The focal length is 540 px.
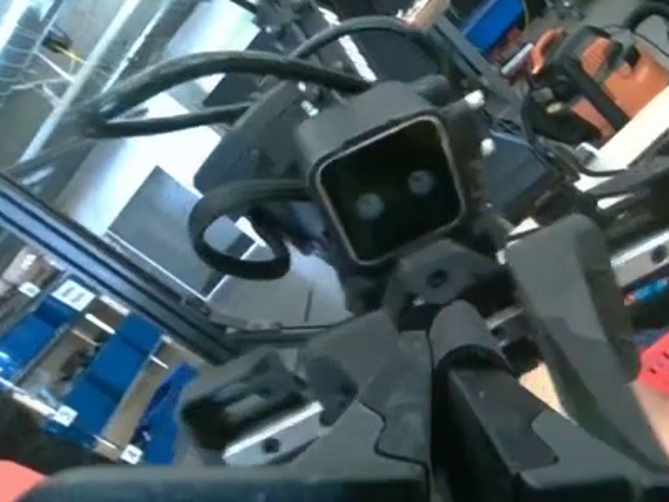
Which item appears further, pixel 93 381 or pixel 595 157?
pixel 93 381

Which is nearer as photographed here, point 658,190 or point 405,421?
point 405,421

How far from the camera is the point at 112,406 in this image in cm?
360.1

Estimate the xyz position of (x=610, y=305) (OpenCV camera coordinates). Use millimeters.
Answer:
(84, 16, 156)

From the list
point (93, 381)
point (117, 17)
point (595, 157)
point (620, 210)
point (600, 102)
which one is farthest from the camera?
point (117, 17)

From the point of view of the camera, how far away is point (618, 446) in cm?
10.6

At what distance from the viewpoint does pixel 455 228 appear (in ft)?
0.62

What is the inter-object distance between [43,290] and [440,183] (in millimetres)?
4082

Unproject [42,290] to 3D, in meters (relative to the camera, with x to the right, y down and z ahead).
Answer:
(-1.927, 0.262, 3.751)

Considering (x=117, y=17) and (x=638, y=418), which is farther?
(x=117, y=17)

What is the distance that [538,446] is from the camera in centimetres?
6.1

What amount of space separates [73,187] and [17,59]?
99.5cm

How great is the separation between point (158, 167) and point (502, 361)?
4736 millimetres

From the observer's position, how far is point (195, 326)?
601mm

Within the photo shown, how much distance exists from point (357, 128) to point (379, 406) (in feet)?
0.39

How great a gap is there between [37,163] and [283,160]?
483.8 cm

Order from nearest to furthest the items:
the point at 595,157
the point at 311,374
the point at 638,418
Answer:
the point at 638,418 < the point at 311,374 < the point at 595,157

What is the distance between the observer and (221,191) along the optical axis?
0.768 ft

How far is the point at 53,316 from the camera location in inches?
146.13

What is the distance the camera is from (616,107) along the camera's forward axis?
178.1 cm

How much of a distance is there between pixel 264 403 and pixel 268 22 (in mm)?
306

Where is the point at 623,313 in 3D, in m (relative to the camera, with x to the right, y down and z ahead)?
(0.090, 0.019, 0.160)

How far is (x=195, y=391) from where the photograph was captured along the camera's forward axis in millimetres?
175
